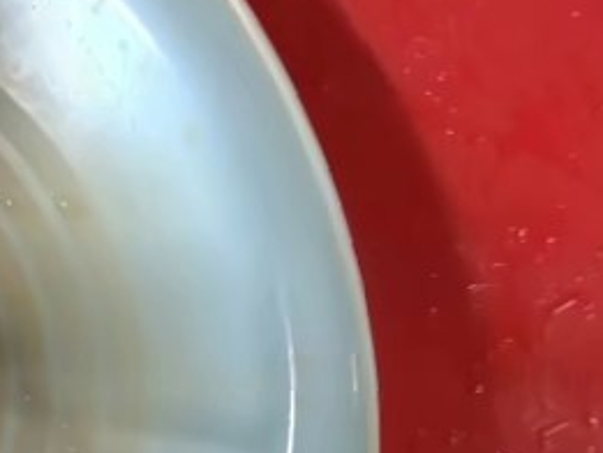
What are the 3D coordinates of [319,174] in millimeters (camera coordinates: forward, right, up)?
(102, 3, 7)

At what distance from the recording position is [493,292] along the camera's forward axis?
0.347ft

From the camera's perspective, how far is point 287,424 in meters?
0.10

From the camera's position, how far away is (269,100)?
0.10m

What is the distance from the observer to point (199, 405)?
104 millimetres

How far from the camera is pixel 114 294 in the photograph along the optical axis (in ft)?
0.34

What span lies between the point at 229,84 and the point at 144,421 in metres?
0.05

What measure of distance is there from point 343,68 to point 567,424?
0.199 feet

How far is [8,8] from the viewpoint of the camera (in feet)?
0.34

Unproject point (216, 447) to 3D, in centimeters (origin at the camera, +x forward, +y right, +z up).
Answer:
(10.3, -1.2, -3.1)

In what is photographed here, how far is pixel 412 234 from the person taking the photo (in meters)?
0.11

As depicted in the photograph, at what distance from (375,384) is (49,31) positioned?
0.07m

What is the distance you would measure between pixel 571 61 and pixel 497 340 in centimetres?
4.0

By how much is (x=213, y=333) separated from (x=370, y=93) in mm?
40

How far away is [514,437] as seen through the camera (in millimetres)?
107

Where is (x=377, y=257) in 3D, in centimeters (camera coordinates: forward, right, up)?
(10.8, 1.1, -0.5)

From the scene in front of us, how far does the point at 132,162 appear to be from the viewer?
0.10 metres

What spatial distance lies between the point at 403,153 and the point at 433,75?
1.1cm
